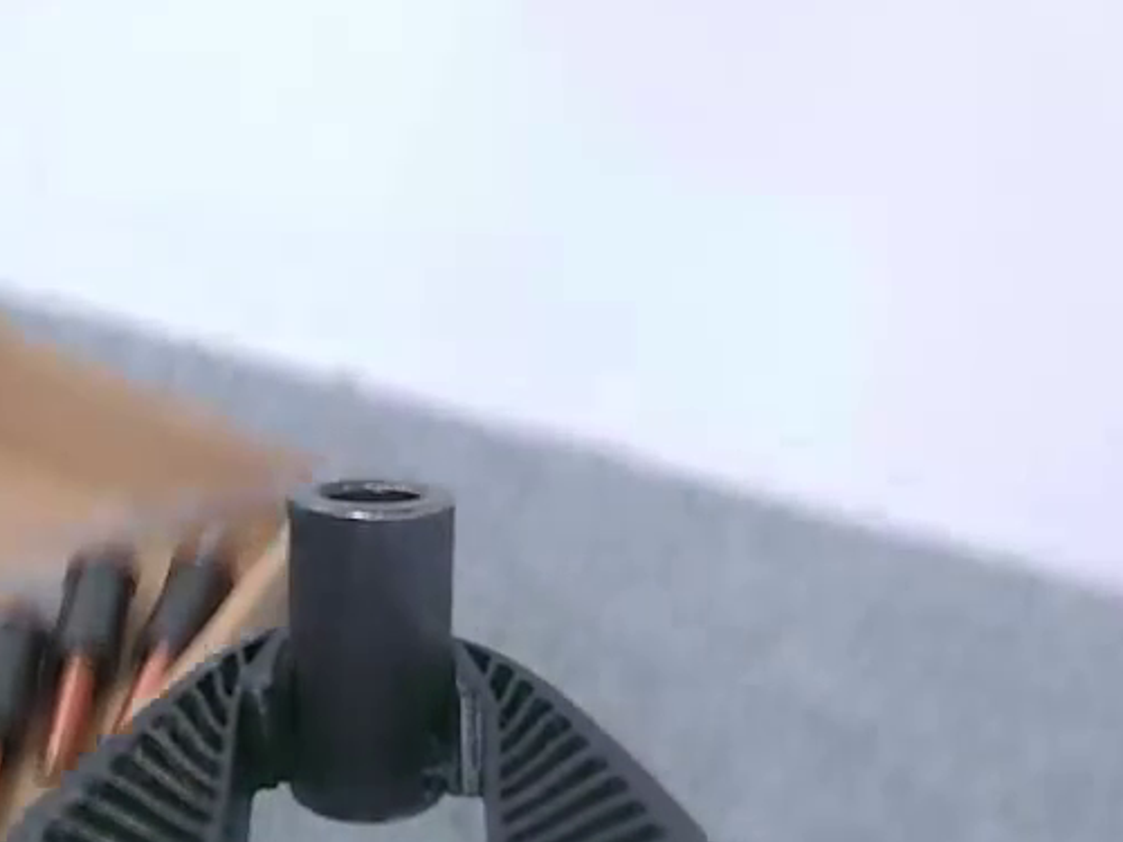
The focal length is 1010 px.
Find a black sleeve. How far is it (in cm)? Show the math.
Position in the image: (369, 616)
Edge pixels: (290, 650), (454, 650)
Span in the image = 454 - 290 = 164 px
Real span: about 1.9 cm
Depth = focal length * real span / span in the image = 1010 * 1.9 / 164 = 11.7 cm
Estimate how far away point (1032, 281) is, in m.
0.417
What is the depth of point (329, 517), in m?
0.110
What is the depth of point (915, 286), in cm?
42.0
